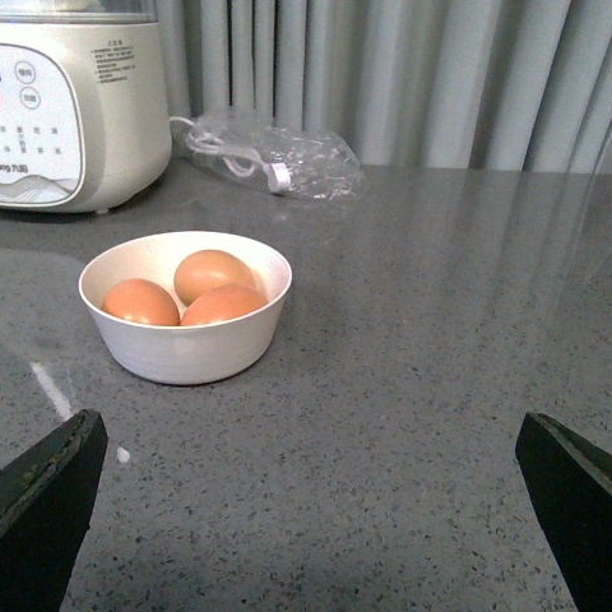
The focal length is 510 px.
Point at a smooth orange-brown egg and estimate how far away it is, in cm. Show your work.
Position in the image: (137, 300)
Edge pixels: (107, 295), (176, 307)
Span in the image = √((176 - 107)² + (307 - 295)²) = 70 px
Physical span ≈ 3.8 cm
Depth = focal length × physical span / span in the image = 510 × 3.8 / 70 = 27.7 cm
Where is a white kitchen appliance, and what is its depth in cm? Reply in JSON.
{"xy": [40, 94], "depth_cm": 40.3}
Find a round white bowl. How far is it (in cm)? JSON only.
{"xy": [199, 353], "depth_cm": 25.2}
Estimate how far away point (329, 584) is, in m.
0.183
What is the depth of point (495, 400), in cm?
27.1
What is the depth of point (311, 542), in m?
0.197
